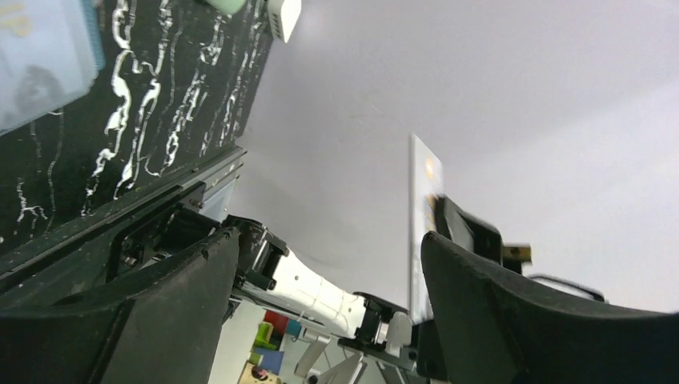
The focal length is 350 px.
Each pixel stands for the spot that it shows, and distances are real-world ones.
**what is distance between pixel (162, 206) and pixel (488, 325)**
around 41.6 centimetres

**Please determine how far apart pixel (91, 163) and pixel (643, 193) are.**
around 84.7 centimetres

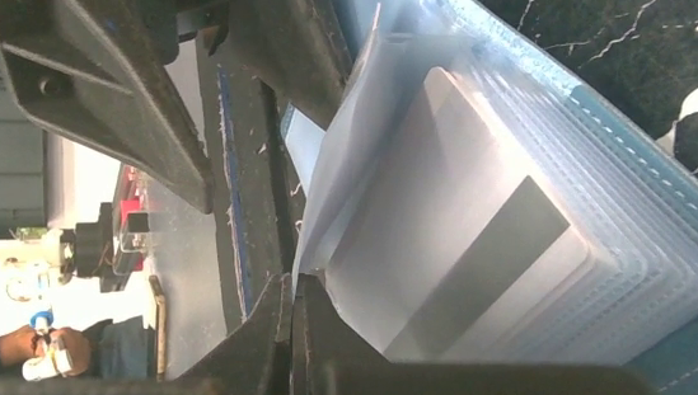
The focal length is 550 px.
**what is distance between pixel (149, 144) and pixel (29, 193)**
around 230.5 centimetres

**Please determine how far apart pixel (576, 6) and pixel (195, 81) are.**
around 40.9 centimetres

